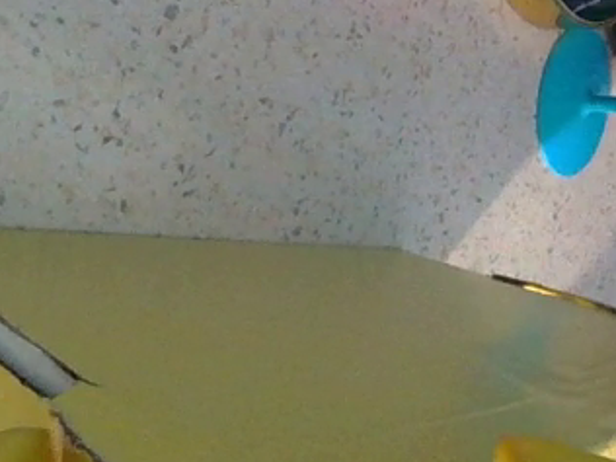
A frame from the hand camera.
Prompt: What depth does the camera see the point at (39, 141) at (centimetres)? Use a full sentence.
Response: The depth of the point at (39, 141) is 18.2 centimetres.

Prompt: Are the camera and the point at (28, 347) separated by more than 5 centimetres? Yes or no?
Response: Yes

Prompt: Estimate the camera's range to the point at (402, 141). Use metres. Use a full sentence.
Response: In camera coordinates, the point at (402, 141) has a depth of 0.287 metres.

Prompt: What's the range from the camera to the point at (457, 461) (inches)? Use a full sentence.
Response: Seen from the camera, the point at (457, 461) lies at a depth of 4.2 inches.

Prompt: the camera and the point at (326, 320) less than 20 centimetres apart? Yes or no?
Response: Yes

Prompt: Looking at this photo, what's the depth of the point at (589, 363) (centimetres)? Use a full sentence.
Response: The depth of the point at (589, 363) is 17.1 centimetres.

